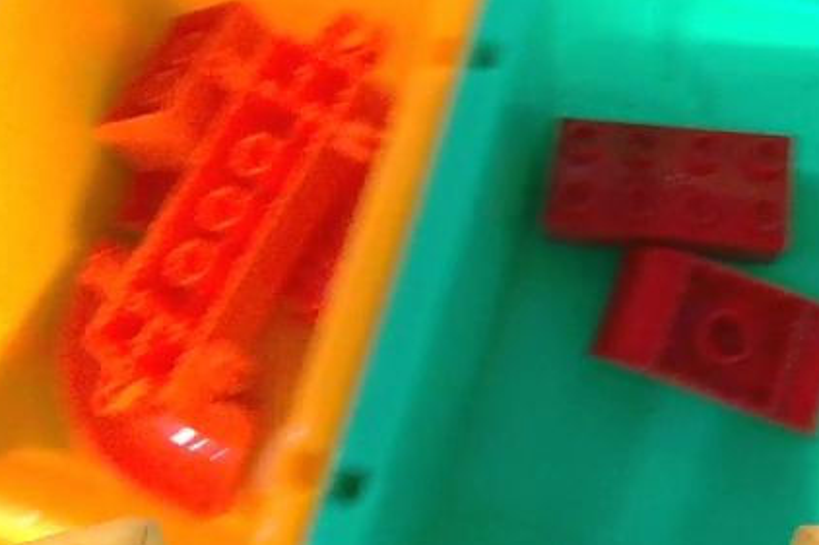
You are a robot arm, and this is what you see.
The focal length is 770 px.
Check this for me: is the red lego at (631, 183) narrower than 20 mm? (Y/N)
N
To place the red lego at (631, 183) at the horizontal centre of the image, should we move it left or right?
left
